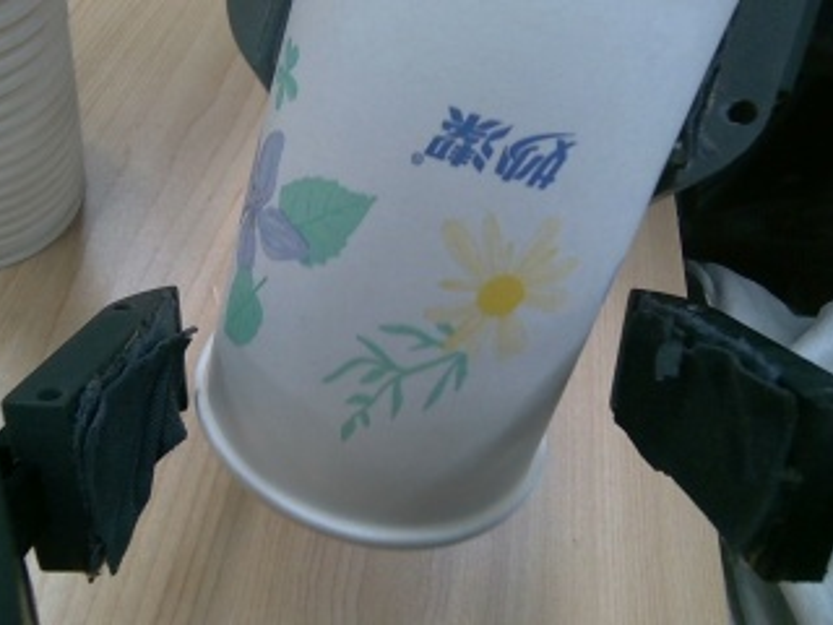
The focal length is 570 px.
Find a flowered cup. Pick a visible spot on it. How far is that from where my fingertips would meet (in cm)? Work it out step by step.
Where the fingertips would meet: pixel (391, 350), depth ≈ 11.4 cm
Flowered cup: pixel (475, 121), depth ≈ 6.2 cm
Forward = object depth - fingertip depth = 6.2 - 11.4 = -5.2 cm
Right of the fingertips ≈ 0.5 cm
Down from the fingertips ≈ -2.9 cm
Distance = √(forward² + right² + down²) = √((-5.2)² + 0.5² + (-2.9)²) = 6.0 cm
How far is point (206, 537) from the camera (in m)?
0.16
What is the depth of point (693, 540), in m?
0.21
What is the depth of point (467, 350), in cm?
7.4
